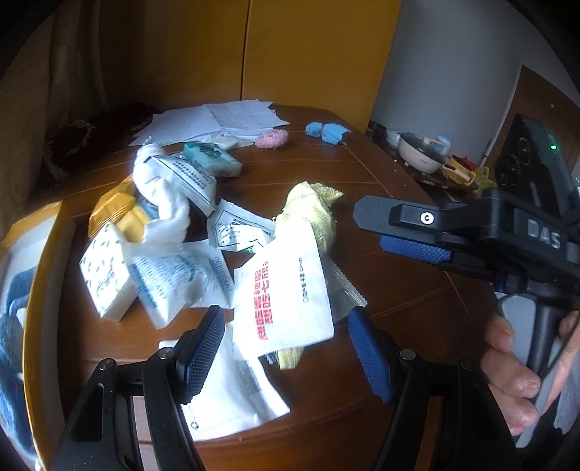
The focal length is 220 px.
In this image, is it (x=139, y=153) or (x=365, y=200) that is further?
(x=139, y=153)

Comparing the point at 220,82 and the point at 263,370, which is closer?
the point at 263,370

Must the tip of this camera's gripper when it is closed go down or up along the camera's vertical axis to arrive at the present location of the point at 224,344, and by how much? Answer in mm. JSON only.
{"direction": "down", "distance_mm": 29}

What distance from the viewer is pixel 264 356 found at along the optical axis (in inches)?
5.71

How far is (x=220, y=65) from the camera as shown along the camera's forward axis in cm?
41.4

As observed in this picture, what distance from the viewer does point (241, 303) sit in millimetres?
151

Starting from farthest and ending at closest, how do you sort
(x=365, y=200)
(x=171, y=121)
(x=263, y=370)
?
(x=171, y=121) > (x=263, y=370) > (x=365, y=200)

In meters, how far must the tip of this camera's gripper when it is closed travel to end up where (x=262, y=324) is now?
0.018

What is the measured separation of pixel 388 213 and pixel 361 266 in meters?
0.120

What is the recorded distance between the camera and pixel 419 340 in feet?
0.549

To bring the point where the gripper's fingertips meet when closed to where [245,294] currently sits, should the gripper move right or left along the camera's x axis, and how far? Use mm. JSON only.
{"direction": "left", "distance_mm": 28}

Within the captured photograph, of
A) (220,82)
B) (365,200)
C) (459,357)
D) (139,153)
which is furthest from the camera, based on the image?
(220,82)

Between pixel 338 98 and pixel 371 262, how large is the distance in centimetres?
60.8

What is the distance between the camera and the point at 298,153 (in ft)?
1.137

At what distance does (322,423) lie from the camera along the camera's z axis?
4.68 inches

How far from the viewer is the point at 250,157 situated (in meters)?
0.317

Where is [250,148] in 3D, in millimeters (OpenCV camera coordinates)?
(-59, -168, 338)

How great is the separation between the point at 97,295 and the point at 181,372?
12.7 cm

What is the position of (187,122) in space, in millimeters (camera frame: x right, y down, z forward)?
(-218, -282, 401)

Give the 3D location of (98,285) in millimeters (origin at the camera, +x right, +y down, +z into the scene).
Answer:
(-149, 28, 129)

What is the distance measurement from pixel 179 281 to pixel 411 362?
134mm

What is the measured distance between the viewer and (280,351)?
0.132 metres

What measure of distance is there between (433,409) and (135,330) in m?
0.262

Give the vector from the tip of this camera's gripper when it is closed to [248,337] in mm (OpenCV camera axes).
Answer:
(-24, 22, 5)

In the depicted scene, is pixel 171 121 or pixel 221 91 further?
pixel 221 91

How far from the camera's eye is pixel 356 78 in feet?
1.694

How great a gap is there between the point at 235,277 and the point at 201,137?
0.303 metres
